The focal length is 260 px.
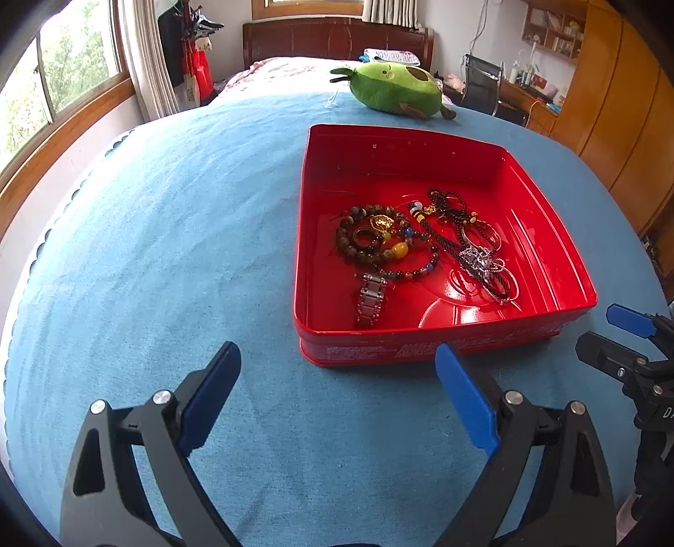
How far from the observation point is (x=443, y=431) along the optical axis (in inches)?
6.27

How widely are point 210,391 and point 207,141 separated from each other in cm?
44.4

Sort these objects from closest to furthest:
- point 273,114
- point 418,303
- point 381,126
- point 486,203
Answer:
point 418,303 → point 381,126 → point 486,203 → point 273,114

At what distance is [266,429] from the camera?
0.157 metres

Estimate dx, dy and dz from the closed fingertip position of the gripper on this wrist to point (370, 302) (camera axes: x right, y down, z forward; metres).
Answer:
(0.024, -0.017, 0.061)

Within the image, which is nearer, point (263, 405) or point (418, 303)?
point (263, 405)

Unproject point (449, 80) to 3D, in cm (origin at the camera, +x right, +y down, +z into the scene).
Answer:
(109.0, -194.7, 182.7)

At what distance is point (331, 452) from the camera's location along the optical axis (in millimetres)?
151

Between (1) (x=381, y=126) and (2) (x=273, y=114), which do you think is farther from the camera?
(2) (x=273, y=114)

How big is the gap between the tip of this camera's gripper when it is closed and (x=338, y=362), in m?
0.050

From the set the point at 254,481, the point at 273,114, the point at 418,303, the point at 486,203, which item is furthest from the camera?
the point at 273,114

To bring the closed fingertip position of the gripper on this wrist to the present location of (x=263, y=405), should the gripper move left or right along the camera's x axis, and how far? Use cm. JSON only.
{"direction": "left", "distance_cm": 5.4}

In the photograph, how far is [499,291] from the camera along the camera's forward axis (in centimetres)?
21.6

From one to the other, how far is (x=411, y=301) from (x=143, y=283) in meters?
0.265

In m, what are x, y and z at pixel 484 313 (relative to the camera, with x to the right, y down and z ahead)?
(0.135, 0.032, 0.211)

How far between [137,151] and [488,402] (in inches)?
25.25

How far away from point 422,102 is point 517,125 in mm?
423

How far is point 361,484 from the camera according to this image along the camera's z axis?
0.455 ft

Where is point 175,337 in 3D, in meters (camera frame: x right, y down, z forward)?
(-0.141, 0.051, 0.187)

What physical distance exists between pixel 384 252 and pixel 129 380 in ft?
0.866

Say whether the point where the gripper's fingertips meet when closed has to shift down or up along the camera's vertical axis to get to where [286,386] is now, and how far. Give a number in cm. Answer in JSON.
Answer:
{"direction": "down", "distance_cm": 4.4}

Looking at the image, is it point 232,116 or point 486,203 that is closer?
point 486,203

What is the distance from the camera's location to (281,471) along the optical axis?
0.463 feet

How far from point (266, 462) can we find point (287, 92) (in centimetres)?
167.3

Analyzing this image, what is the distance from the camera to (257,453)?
5.77 inches

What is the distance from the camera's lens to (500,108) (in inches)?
56.81

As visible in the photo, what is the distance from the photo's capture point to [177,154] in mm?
349
